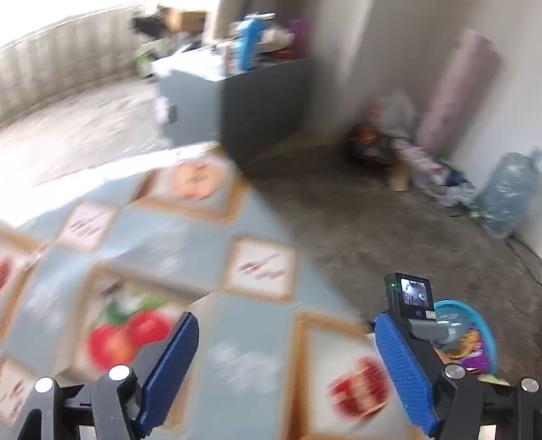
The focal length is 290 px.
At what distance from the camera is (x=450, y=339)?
1.634 ft

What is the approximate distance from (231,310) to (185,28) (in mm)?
1461

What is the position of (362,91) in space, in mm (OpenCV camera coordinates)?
(422, -620, 1219)

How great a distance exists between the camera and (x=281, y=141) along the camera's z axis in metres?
1.303

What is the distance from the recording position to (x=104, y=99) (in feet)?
4.924

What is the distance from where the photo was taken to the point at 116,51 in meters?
1.587

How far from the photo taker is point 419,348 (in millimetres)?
79

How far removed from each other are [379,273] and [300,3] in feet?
4.138

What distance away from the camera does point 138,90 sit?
1595mm

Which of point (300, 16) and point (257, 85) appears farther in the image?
point (300, 16)

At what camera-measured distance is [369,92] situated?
4.096 ft

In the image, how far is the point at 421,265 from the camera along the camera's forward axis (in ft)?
3.028

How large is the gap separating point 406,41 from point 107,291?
5.079 ft

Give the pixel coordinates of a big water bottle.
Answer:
[506, 198]

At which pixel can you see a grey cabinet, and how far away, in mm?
(250, 100), 937 mm

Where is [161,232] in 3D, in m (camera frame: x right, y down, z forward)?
(-0.117, 0.011, 0.290)

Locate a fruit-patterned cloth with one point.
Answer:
(240, 366)

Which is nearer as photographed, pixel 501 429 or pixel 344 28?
pixel 501 429

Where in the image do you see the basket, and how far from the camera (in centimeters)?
(473, 338), 53.8 centimeters

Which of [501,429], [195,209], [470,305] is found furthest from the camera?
[470,305]

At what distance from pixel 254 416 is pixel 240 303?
102mm
